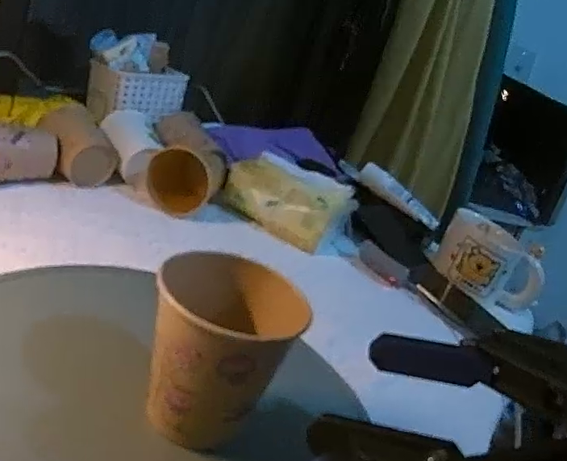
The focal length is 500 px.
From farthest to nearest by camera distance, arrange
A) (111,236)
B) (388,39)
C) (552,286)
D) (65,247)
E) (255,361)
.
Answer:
(552,286), (388,39), (111,236), (65,247), (255,361)

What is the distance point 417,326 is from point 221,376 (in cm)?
30.4

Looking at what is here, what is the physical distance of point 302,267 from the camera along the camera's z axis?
1.580 feet

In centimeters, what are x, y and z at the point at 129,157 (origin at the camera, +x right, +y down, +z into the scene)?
(-15.7, -7.9, 50.0)

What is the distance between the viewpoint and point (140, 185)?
0.51 metres

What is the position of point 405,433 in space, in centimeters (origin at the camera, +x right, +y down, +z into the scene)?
(4.4, 6.5, 15.4)

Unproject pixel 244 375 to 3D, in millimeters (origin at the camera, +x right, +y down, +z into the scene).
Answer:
(-16, 62, 207)

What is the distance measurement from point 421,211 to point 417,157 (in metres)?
0.60

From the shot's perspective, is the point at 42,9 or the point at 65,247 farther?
the point at 42,9

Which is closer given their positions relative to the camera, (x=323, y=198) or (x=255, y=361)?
(x=255, y=361)

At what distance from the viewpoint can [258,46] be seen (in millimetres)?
1221

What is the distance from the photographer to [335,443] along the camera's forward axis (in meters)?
0.16

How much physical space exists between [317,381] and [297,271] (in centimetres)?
15.5

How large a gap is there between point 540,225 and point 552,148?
29.8 centimetres

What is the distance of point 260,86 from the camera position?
1276 millimetres

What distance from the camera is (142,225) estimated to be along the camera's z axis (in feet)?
1.49

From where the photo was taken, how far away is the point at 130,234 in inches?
16.86

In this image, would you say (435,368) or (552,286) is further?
(552,286)

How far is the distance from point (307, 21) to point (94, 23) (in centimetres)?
65.5

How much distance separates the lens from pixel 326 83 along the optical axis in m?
1.21

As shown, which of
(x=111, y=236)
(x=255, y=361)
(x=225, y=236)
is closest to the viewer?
(x=255, y=361)

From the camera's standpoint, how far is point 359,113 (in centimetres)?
122.2

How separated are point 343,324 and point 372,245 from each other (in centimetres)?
13.3
